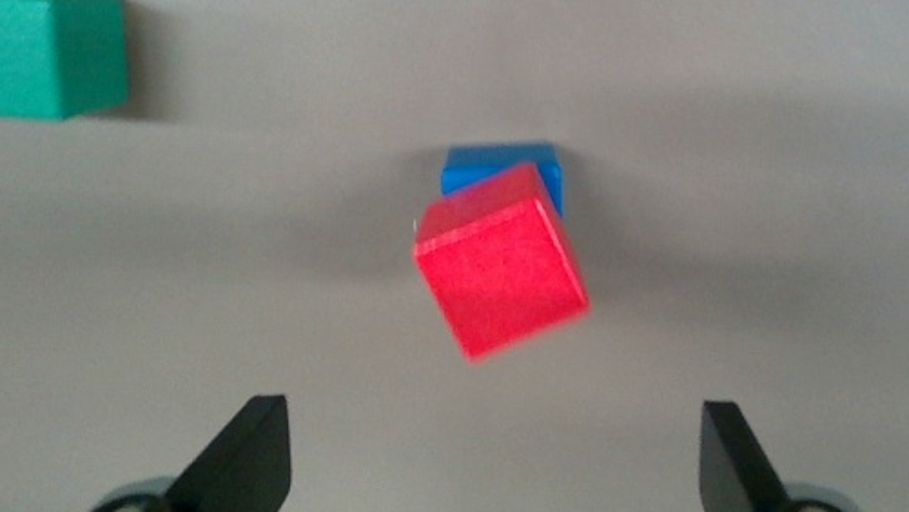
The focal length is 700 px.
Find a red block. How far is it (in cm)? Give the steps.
Location: (494, 249)
Edges: (431, 290), (565, 233)
Size in the image = √((565 − 431)² + (290 − 233)²) = 146 px
Physical size ≈ 5.3 cm
Distance from the camera = focal length × physical size / size in the image = 700 × 5.3 / 146 = 25.4 cm
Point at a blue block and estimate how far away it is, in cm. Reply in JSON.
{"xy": [469, 164], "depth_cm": 30.1}
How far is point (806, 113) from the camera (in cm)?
33.4
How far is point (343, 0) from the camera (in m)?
0.311
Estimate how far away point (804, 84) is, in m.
0.330
